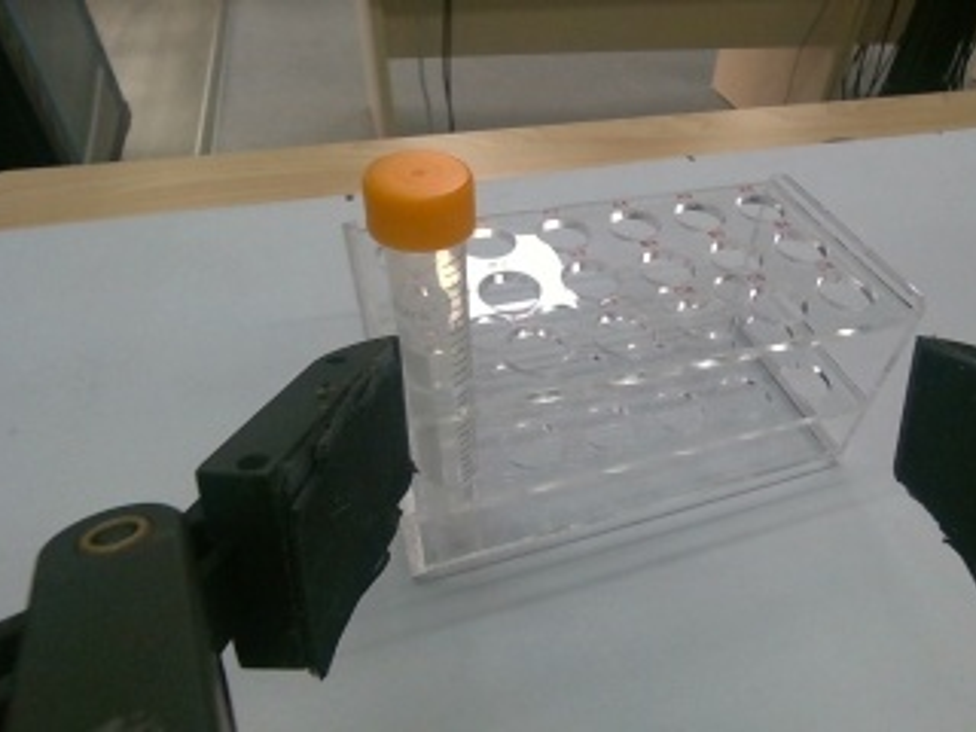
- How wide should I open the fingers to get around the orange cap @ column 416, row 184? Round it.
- 2 cm
